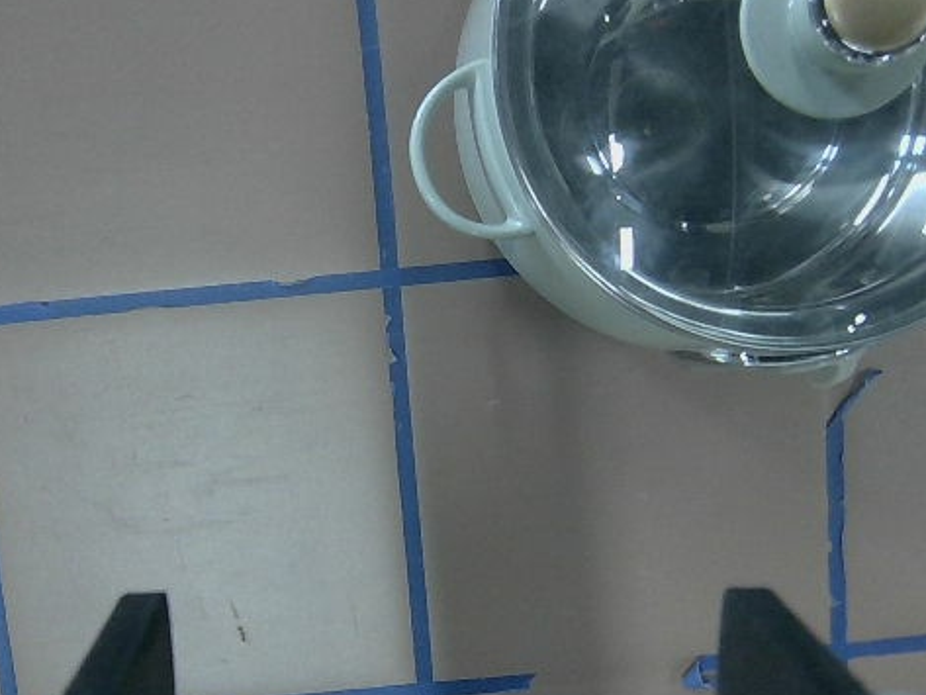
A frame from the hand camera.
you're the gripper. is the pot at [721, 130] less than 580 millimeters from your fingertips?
Yes
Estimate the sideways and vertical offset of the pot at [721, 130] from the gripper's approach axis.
Right: 135 millimeters, up: 101 millimeters
